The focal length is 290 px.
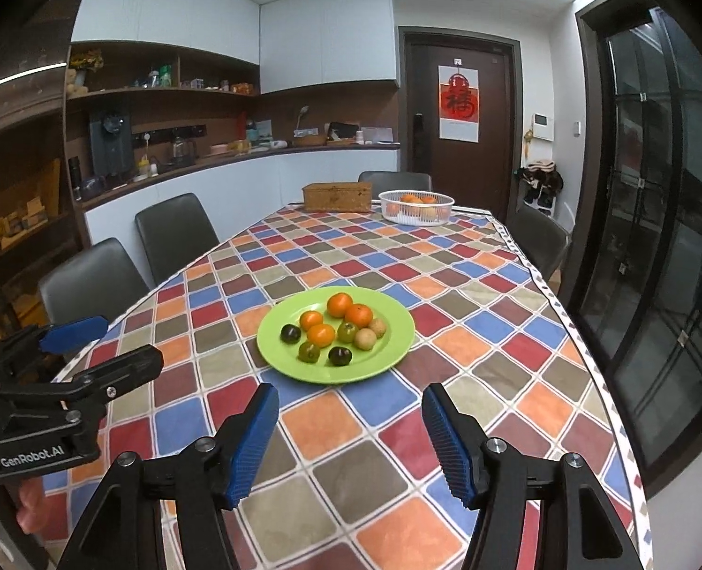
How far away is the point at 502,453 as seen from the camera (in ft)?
0.219

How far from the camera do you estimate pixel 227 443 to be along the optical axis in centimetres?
7.5

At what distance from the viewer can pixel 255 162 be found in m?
1.748

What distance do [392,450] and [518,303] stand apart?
380 millimetres

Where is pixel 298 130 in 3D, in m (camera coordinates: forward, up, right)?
(2.103, 1.272, -0.423)

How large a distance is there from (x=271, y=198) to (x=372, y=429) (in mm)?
1998

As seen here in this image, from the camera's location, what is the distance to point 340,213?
105.4 centimetres

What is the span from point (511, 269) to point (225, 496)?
696 mm

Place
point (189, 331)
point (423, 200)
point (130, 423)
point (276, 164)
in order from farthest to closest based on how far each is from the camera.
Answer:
1. point (276, 164)
2. point (423, 200)
3. point (189, 331)
4. point (130, 423)

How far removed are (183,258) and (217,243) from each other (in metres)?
0.223

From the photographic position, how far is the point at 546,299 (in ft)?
1.600

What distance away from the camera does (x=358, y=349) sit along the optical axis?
1.237 ft

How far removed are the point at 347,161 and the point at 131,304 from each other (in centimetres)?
167.7

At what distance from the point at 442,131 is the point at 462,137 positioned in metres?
0.170

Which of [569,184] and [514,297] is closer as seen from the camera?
[514,297]

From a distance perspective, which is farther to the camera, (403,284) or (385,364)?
(403,284)

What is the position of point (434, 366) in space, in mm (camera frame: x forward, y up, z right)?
(349, -103, 107)

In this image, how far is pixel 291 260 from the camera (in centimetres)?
66.4

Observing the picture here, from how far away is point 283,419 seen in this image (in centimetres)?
28.3

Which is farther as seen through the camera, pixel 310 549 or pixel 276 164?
pixel 276 164

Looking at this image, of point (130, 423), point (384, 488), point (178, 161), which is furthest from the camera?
point (178, 161)

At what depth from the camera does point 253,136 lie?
218.3cm

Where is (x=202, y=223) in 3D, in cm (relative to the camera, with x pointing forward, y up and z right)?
(120.2, 29.6, -68.5)
